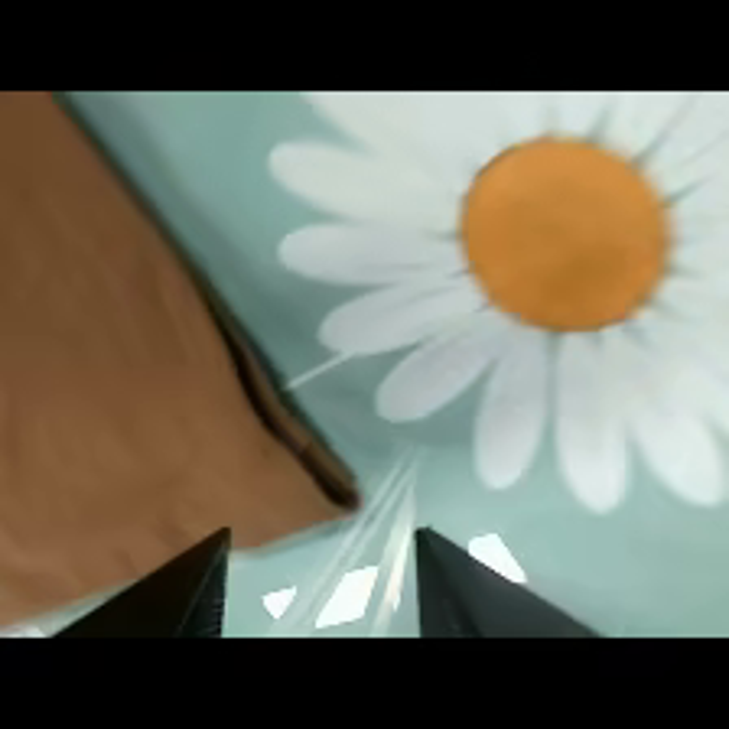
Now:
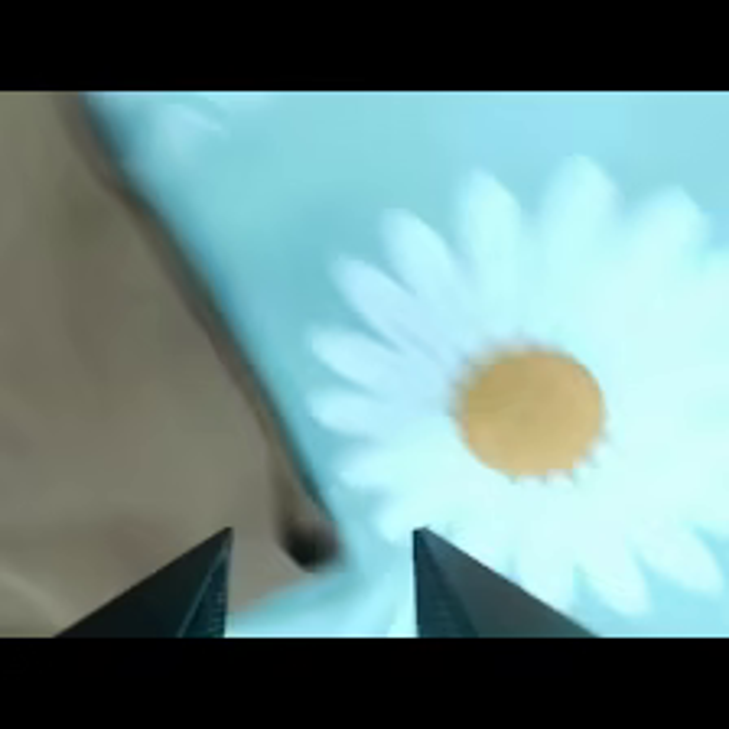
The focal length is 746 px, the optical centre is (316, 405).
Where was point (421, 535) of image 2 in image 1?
on the gripper
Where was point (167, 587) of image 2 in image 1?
on the gripper
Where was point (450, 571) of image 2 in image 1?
on the gripper
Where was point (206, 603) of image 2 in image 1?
on the gripper
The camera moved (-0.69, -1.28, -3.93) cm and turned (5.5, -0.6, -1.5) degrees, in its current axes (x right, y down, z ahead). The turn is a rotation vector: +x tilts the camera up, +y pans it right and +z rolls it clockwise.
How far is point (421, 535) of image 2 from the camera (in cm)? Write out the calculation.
Same point in image 1: it moves with the camera, so can't triangulate
Estimated depth ≈ 18.8 cm
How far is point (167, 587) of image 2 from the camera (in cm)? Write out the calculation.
Same point in image 1: it moves with the camera, so can't triangulate
Estimated depth ≈ 15.2 cm
